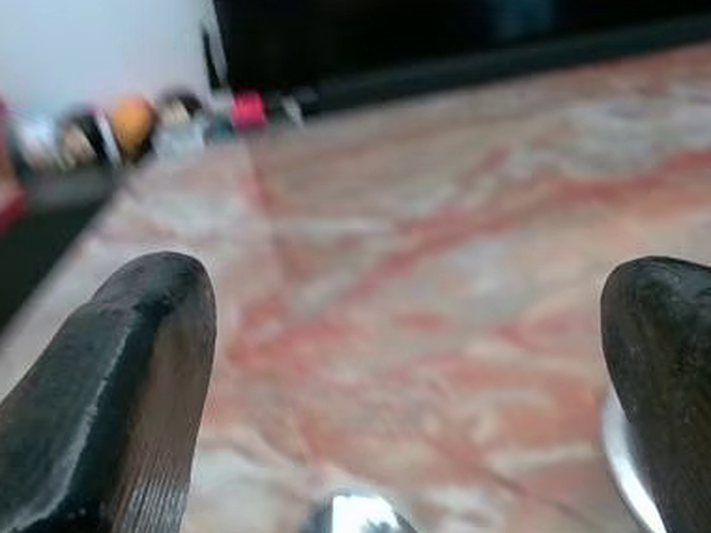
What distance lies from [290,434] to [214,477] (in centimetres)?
3.7

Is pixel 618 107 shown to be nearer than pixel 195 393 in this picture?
No

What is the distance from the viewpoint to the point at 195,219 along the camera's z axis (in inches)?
23.69

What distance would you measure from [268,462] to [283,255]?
22.1cm

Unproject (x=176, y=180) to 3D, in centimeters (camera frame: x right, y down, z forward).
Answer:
(-17.7, -8.5, 73.1)

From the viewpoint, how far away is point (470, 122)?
72.5cm

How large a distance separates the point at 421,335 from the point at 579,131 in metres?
0.336

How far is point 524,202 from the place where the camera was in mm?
505

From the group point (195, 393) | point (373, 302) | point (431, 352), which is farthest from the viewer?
point (373, 302)

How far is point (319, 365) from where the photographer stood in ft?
1.169

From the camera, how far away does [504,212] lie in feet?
1.634

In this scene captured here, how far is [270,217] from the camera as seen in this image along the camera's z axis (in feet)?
1.882

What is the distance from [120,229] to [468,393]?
396mm

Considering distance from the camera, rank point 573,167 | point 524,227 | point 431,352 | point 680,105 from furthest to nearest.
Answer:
1. point 680,105
2. point 573,167
3. point 524,227
4. point 431,352

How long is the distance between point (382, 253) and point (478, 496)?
0.756 feet

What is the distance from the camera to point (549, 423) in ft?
0.945

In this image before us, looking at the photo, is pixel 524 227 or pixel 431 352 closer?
pixel 431 352

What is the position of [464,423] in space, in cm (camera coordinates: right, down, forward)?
(4.3, 6.2, 29.7)

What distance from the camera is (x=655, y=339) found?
3.42 inches

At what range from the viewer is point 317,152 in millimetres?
730

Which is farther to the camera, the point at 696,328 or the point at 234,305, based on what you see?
the point at 234,305

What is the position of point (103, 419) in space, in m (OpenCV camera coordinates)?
(-0.021, 0.013, 0.060)

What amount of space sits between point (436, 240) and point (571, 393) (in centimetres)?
18.6
